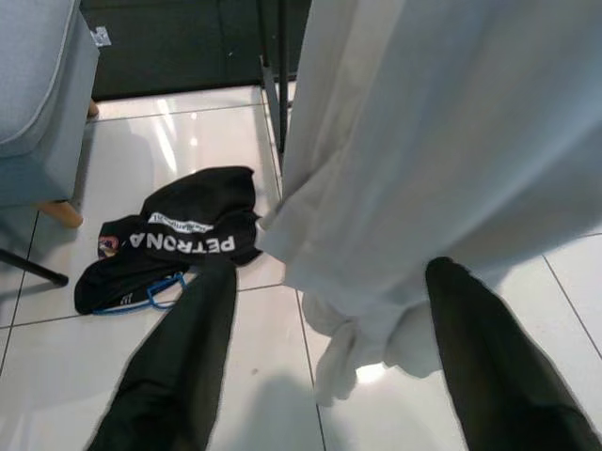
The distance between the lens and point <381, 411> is 65 cm.
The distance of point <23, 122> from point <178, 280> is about 36 cm.
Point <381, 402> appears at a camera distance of 65 cm.
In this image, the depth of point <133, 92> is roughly 100 cm.
